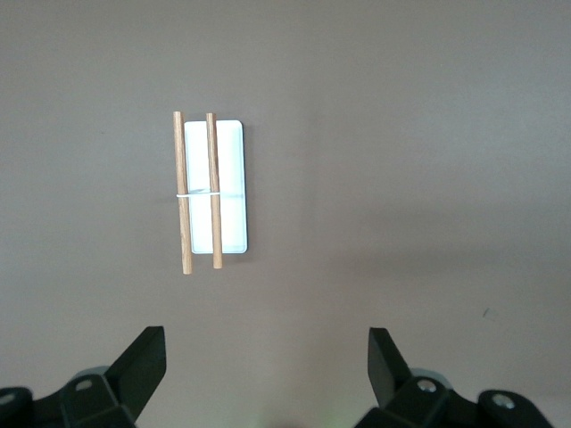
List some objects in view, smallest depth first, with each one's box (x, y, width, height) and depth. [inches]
wooden stick: [173, 111, 20, 164]; 19.3 in
wooden stick: [206, 113, 16, 156]; 20.2 in

